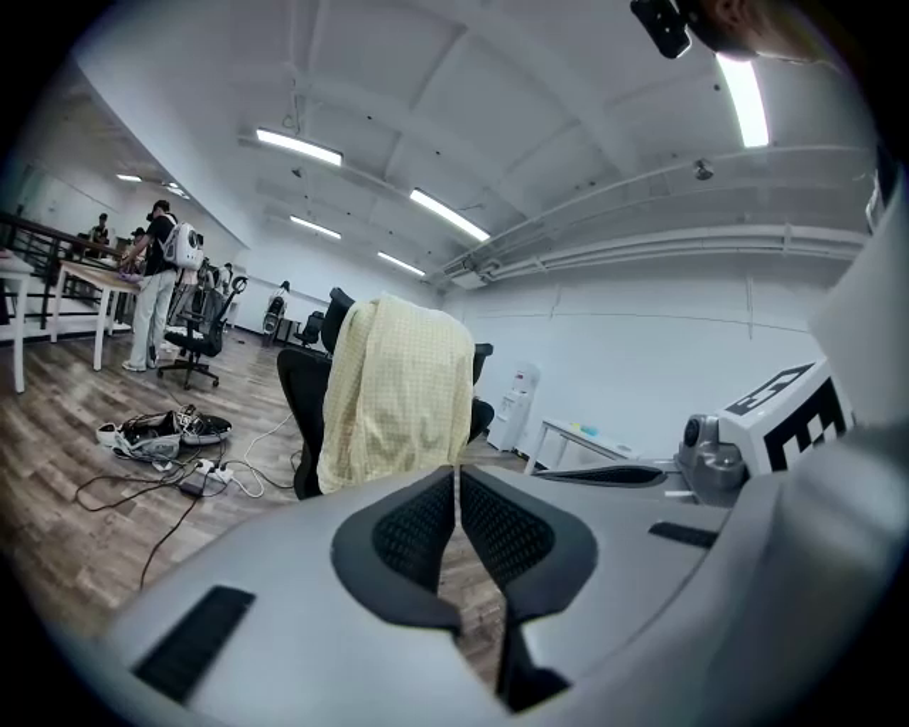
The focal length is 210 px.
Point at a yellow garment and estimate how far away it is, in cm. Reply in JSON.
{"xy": [399, 395], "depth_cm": 22.1}
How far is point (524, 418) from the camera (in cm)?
287.5
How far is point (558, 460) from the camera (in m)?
2.075
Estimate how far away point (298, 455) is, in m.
1.275
